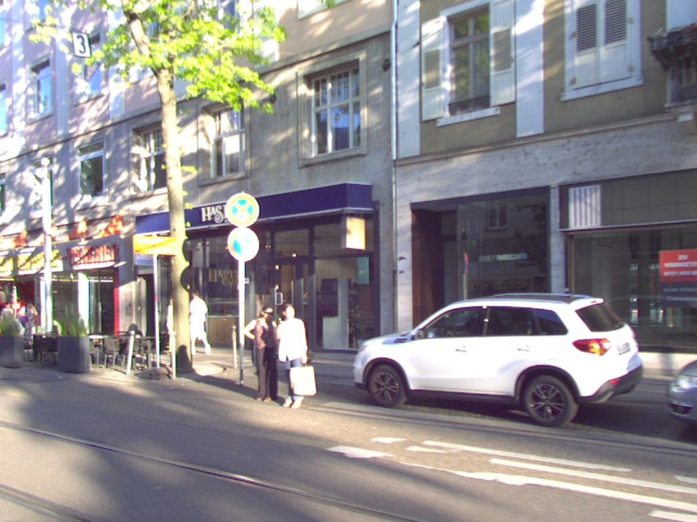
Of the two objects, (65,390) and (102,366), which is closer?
(65,390)

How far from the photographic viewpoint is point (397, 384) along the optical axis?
9676 mm

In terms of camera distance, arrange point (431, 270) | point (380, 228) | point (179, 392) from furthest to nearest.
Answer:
1. point (380, 228)
2. point (431, 270)
3. point (179, 392)

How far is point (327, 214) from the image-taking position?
619 inches

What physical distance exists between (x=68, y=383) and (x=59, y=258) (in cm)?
1298

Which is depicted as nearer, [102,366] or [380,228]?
[102,366]

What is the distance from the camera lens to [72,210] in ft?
79.7

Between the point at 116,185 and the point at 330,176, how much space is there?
959 centimetres

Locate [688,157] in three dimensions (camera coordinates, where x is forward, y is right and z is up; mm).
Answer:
(11718, 5817, 1705)

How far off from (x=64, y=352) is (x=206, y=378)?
3.89 metres

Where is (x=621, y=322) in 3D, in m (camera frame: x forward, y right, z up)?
(8.48, 3.45, -0.77)

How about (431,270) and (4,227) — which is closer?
(431,270)

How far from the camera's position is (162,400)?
1065 cm

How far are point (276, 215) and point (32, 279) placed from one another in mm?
16408

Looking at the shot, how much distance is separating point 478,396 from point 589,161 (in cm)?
594

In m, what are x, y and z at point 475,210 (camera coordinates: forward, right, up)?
(15.56, 2.96, 1.14)

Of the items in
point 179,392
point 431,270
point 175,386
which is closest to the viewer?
point 179,392

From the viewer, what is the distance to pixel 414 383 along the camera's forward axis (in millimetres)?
9488

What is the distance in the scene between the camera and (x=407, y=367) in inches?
376

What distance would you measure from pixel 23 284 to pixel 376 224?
61.1 ft

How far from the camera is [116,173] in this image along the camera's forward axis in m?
22.6

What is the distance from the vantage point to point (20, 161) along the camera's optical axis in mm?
26833

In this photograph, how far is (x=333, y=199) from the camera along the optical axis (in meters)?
15.3
